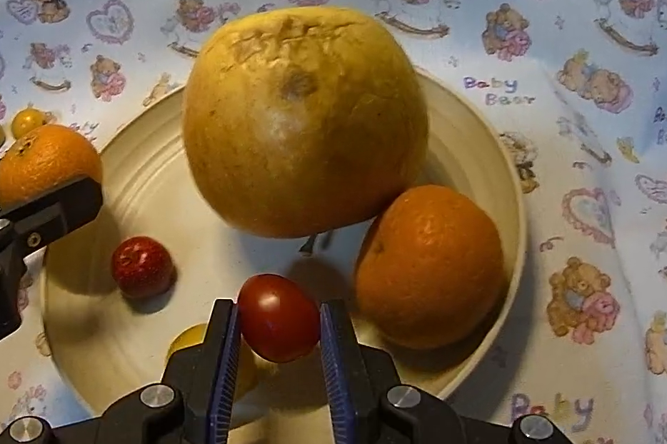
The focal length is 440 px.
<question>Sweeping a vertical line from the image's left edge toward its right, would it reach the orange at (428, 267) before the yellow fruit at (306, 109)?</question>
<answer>no</answer>
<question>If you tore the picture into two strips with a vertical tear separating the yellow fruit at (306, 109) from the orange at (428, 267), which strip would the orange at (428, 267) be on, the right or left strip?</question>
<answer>right</answer>
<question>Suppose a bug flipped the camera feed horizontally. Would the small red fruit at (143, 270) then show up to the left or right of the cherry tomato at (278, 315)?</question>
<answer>right</answer>
